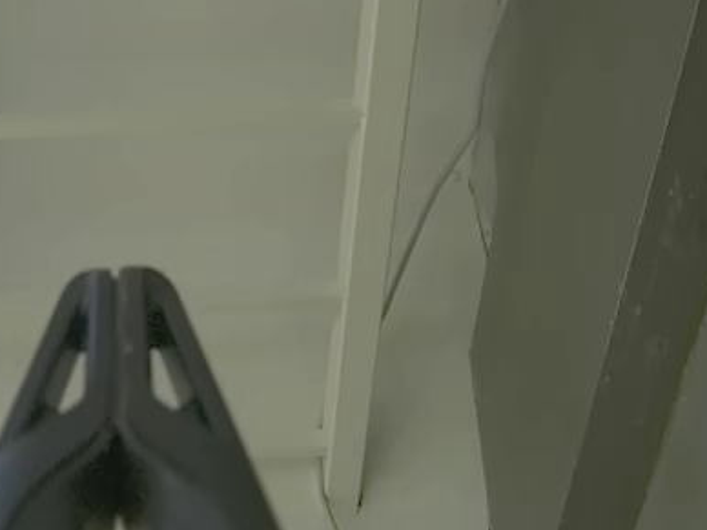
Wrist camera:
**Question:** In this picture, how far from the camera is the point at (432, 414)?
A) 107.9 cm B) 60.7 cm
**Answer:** A)

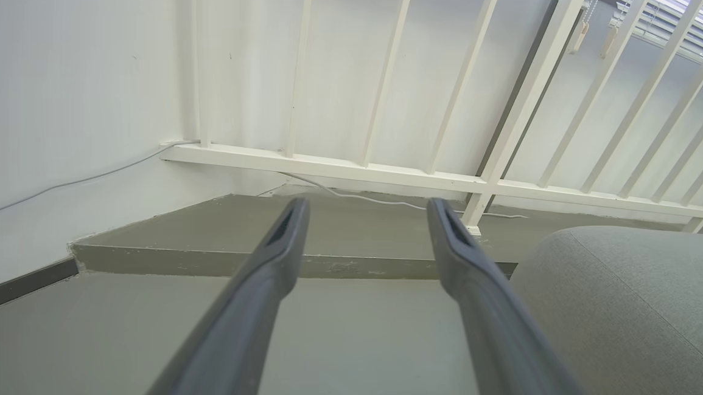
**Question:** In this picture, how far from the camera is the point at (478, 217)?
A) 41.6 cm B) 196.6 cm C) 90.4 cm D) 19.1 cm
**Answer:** C)

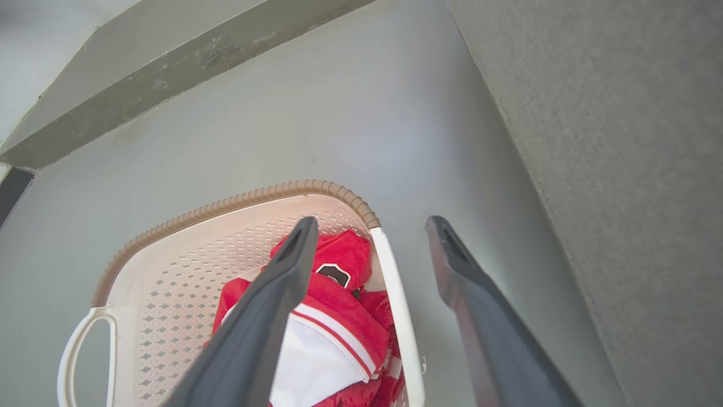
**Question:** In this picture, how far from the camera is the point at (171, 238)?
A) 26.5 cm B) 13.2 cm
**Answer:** A)

